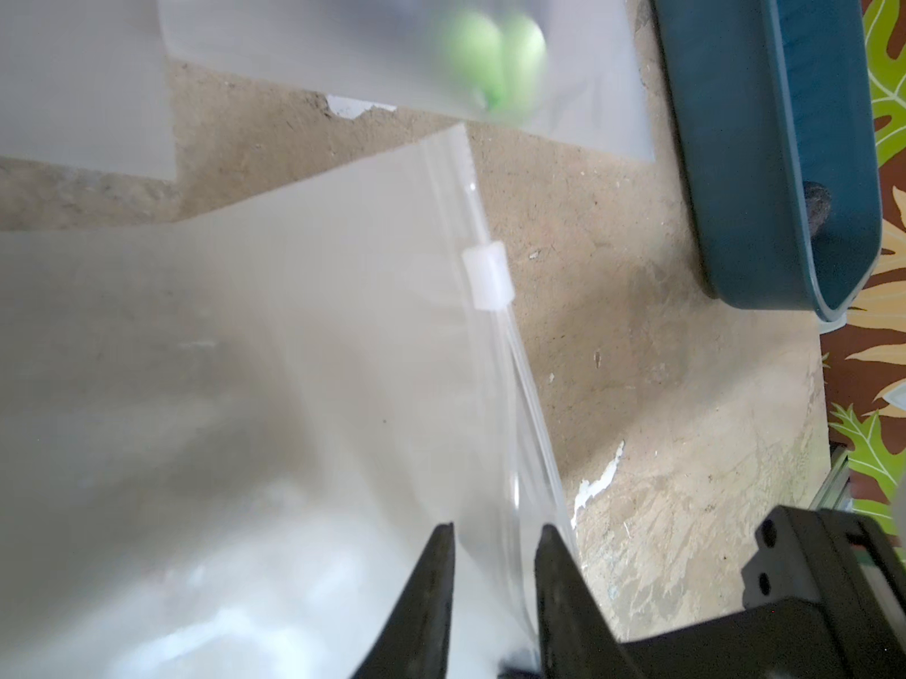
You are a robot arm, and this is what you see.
(1) How far must the arm move sideways so the gripper is aligned with the blue bin at <765, 62> (mm)? Just the number. Positive means left.
Solution: -151
(2) Please estimate how far the blue bin at <765, 62> lies ahead of the gripper tips along its pointing axis. [mm] Just the number.
Solution: 195
